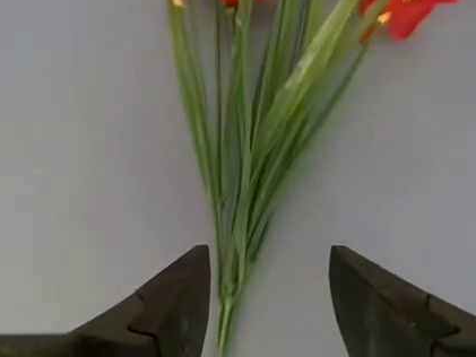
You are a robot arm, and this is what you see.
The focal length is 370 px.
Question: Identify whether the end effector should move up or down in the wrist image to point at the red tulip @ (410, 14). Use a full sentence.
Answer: In the wrist camera frame, the gripper points at the red tulip @ (410, 14) by going up.

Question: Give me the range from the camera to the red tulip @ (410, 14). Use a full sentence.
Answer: Along the camera's viewing axis, the red tulip @ (410, 14) is 127 mm out.

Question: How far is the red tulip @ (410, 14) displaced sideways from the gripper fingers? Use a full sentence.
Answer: To line the gripper up with the red tulip @ (410, 14), it needs to move 50 mm right.

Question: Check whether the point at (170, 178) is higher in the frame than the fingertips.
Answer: Yes.

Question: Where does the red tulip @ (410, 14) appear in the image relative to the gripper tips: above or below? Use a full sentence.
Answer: In the image, the red tulip @ (410, 14) is above the gripper tips.

